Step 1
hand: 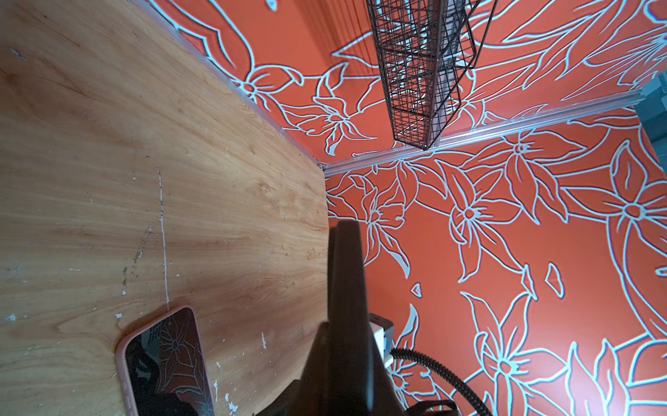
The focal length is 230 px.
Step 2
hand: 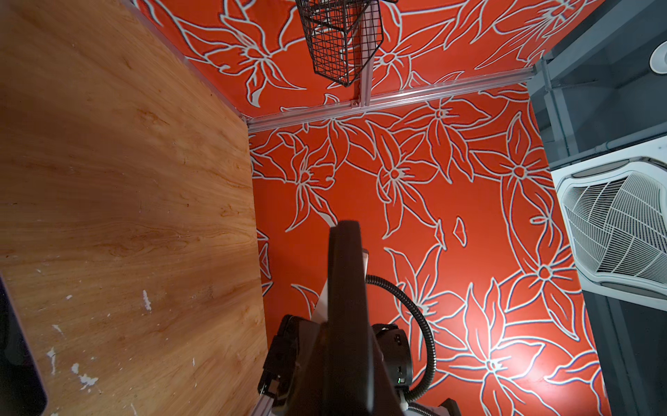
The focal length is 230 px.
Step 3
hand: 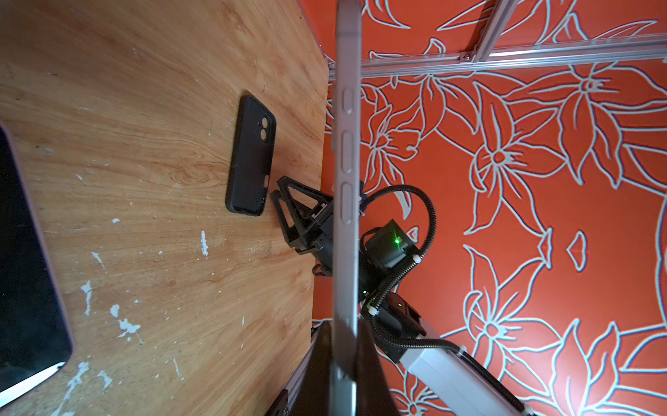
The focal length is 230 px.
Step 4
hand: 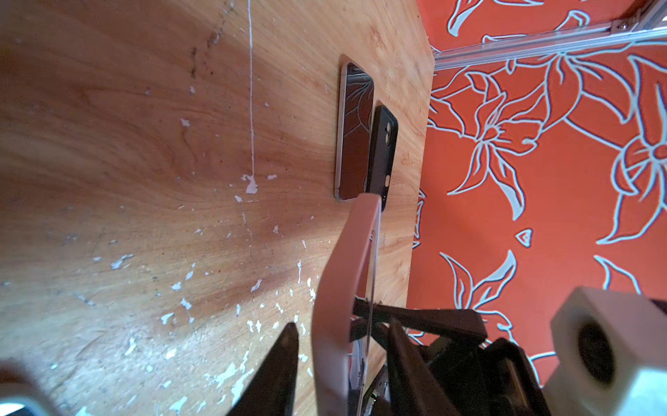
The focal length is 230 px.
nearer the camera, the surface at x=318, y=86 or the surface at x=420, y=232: the surface at x=318, y=86
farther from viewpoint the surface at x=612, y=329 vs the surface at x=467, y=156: the surface at x=467, y=156
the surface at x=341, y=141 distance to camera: 0.266 metres
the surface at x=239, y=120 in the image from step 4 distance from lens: 0.162 metres
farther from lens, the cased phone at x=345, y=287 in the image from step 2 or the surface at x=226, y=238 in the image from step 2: the surface at x=226, y=238 in the image from step 2
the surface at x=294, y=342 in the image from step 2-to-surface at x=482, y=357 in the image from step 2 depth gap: 0.476 metres
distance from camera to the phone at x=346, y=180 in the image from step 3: 0.070 metres
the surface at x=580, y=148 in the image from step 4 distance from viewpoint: 0.533 metres
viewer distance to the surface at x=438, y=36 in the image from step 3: 0.560 metres
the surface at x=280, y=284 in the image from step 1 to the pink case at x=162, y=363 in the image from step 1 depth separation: 0.235 metres
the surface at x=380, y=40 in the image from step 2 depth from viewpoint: 0.499 metres
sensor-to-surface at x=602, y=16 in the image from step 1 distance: 0.411 metres
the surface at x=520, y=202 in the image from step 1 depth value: 0.705 metres
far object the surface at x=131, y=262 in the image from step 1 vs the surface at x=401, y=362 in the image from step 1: the surface at x=401, y=362 in the image from step 1
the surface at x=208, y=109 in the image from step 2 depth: 0.541 metres
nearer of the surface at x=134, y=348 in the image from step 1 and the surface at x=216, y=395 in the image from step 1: the surface at x=134, y=348 in the image from step 1
